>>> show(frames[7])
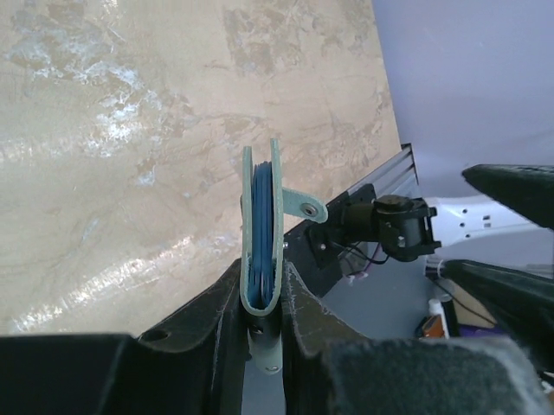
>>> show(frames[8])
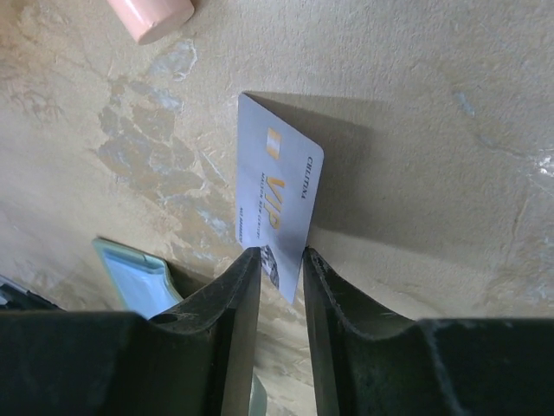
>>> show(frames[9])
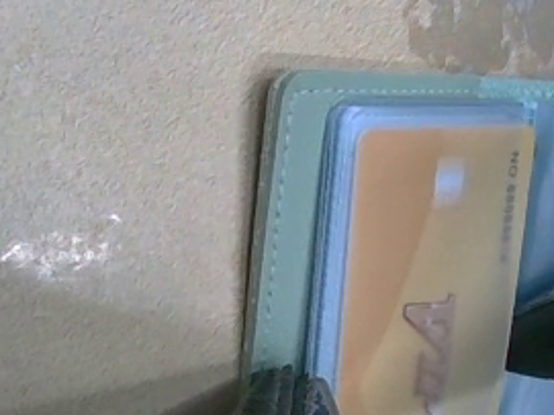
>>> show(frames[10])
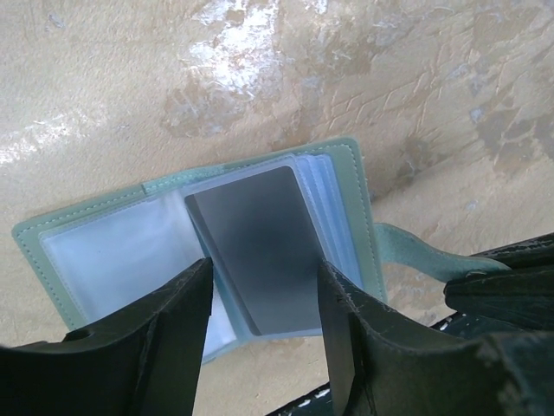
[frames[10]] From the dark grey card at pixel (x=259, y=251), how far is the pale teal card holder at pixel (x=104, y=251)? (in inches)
Around 2.8 in, point to point.
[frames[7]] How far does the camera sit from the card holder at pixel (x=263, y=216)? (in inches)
The camera is 4.8 in from the card holder at pixel (x=263, y=216).
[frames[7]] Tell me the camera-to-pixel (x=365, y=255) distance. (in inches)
23.8 in from the camera.
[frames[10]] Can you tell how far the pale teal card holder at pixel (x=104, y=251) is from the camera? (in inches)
I'd estimate 6.1 in.
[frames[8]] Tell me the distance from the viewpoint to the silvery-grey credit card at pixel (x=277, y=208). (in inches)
Approximately 5.8 in.
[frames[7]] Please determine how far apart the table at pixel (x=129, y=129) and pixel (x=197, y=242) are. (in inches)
Around 5.4 in, point to point.
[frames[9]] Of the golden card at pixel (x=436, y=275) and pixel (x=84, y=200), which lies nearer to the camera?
pixel (x=84, y=200)
